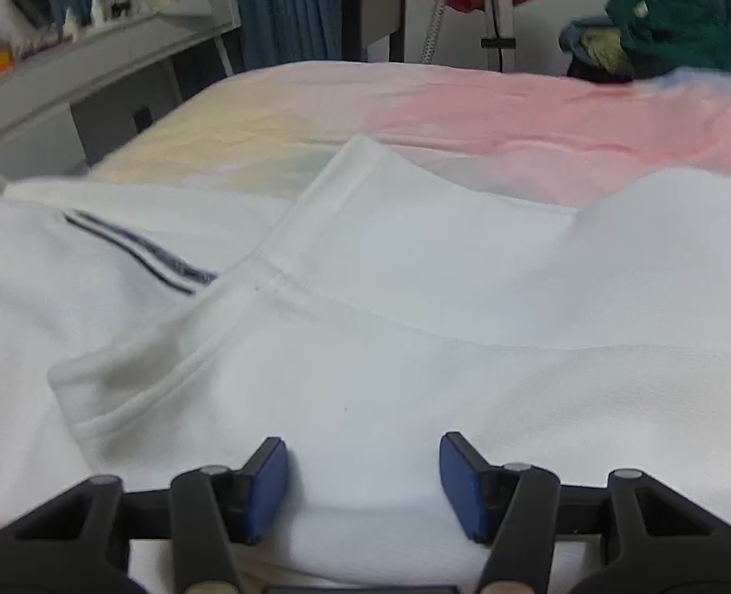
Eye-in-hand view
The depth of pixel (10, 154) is 103.6 cm.
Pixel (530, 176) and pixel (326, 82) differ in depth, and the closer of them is pixel (530, 176).
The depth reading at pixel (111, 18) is 152.0 cm.
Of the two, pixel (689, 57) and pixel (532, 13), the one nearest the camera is pixel (689, 57).
